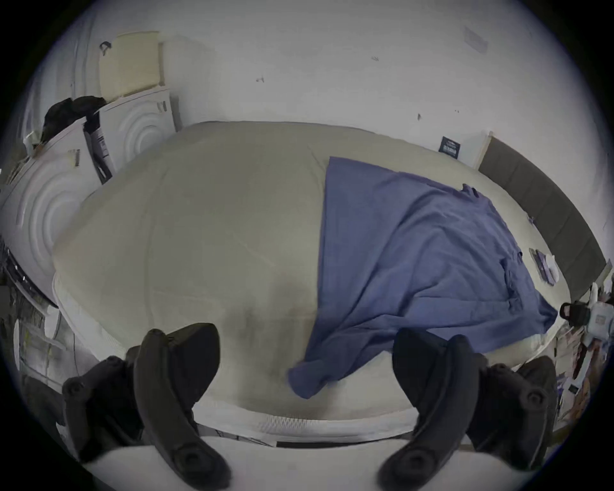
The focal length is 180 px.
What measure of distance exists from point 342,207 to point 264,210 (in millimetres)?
134

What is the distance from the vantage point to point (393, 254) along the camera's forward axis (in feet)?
0.810

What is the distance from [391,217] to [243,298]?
27.2 centimetres

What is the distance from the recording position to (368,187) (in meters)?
0.360

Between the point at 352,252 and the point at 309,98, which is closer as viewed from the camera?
the point at 352,252

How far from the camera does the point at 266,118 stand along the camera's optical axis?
0.902 m

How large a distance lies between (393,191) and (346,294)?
266 mm

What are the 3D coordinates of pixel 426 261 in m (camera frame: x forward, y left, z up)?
(0.243, -0.184, -0.024)

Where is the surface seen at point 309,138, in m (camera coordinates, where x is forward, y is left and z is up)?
(0.594, -0.006, 0.398)

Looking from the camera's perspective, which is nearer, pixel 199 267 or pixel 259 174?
pixel 199 267

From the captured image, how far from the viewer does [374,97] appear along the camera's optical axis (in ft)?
2.469

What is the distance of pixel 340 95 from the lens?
2.545 ft

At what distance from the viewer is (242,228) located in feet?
0.867

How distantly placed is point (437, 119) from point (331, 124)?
0.697 meters

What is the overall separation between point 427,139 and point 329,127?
2.183 feet

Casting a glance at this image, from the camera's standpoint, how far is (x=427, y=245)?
0.262 metres

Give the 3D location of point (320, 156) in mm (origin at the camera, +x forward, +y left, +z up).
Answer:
(464, -35, 250)

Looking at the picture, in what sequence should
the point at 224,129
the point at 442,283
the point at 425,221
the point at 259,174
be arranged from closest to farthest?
1. the point at 442,283
2. the point at 425,221
3. the point at 259,174
4. the point at 224,129

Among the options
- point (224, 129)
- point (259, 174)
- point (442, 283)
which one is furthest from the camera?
point (224, 129)

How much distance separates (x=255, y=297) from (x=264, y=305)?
0.046 feet

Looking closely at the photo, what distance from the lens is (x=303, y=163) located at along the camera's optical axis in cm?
42.0

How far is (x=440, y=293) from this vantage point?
20.4 centimetres

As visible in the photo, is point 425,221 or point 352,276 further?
point 425,221
